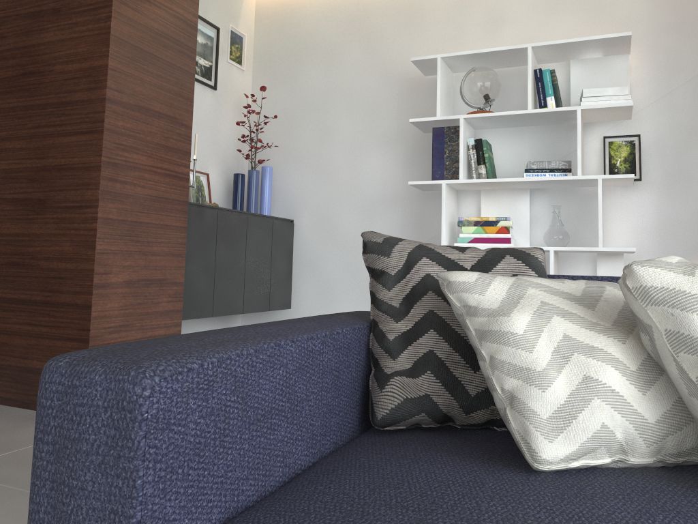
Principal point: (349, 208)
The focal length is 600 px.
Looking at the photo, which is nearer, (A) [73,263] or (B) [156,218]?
(A) [73,263]

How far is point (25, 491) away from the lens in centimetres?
159

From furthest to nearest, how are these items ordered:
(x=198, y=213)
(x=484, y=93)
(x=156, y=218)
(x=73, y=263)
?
(x=484, y=93)
(x=198, y=213)
(x=156, y=218)
(x=73, y=263)

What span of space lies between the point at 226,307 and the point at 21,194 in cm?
117

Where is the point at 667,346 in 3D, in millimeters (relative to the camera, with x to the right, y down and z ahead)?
(487, 212, 921)

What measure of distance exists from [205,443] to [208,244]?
247cm

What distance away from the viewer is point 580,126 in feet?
9.99

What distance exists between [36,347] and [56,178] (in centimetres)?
70

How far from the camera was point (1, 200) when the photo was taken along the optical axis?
8.68 feet

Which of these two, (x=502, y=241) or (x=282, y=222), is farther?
(x=282, y=222)

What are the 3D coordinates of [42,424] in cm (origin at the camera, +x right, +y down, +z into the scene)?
(-35, 25, 69)

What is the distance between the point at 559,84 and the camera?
11.2 feet

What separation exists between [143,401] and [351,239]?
126 inches

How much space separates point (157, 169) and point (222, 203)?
1.19 m

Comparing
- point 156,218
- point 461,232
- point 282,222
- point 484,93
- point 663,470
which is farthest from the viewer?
point 282,222

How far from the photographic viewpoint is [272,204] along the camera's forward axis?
4088 millimetres

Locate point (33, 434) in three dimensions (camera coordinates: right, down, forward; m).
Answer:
(-1.11, 0.79, 2.11)

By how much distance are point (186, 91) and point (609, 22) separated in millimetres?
2316

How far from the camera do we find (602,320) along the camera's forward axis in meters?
1.04

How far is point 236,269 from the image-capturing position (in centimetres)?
335

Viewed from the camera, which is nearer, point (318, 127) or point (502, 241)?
point (502, 241)

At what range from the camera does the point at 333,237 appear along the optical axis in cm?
388

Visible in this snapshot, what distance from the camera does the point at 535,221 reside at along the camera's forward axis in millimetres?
3388
